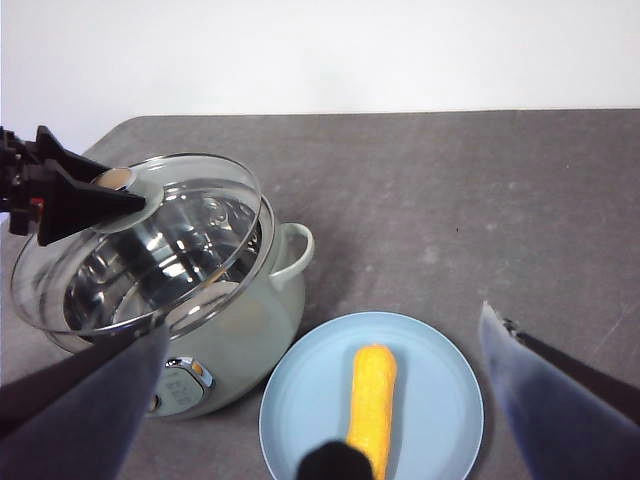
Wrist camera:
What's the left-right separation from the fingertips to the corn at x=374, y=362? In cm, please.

That's 4.3cm to the right.

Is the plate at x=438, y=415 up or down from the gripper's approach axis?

It's down.

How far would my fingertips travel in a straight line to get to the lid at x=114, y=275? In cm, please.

41.3cm from the fingertips.

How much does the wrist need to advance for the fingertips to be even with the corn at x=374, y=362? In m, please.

The corn at x=374, y=362 is 0.227m ahead.

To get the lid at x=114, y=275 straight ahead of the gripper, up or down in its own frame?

Shift down.

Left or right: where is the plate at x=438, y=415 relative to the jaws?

From what I can see, right.

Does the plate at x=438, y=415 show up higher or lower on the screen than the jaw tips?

In the picture, the plate at x=438, y=415 appears lower than the jaw tips.

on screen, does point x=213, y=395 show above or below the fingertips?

In the shot, point x=213, y=395 is below the fingertips.

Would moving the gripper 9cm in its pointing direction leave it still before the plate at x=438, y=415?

yes

